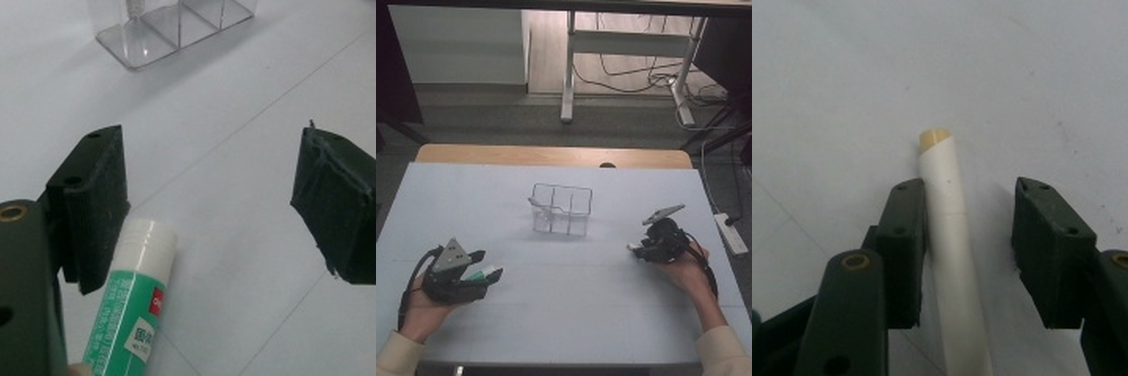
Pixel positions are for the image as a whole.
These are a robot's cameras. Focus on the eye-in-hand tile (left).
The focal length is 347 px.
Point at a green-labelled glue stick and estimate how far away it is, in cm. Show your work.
Pixel: (134, 306)
Edges: (104, 293), (161, 309)
Span in pixels = sqrt((161 - 104)^2 + (309 - 293)^2) = 59 px
True span: about 2.4 cm
Distance from the camera = focal length * true span / span in pixels = 347 * 2.4 / 59 = 14.1 cm
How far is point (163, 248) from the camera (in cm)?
15.3
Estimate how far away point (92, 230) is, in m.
0.081
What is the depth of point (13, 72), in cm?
24.7
